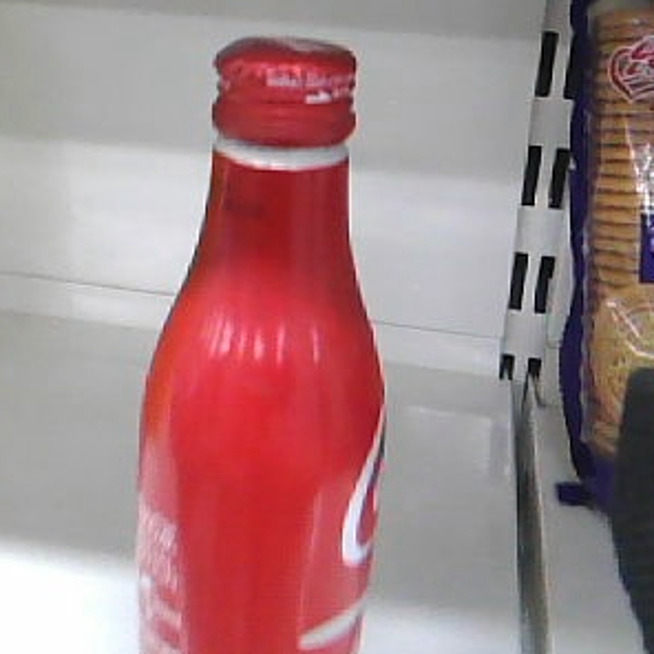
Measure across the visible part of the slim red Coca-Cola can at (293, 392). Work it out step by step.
True size ≈ 5.0 cm
Edges: (146, 386), (383, 396)
Size in pixels = √((383 − 146)² + (396 − 386)²) = 237 px
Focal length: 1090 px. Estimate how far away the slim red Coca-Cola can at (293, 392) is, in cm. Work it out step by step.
Distance from the camera = focal length × true size ÷ size in pixels = 1090 × 5.0 ÷ 237 = 23.0 cm
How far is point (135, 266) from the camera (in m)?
0.534
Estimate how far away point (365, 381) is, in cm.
23.1
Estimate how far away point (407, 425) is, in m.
0.462
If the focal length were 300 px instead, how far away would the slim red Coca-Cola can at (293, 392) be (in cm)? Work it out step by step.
Distance from the camera = focal length × true size ÷ size in pixels = 300 × 5.0 ÷ 237 = 6.3 cm
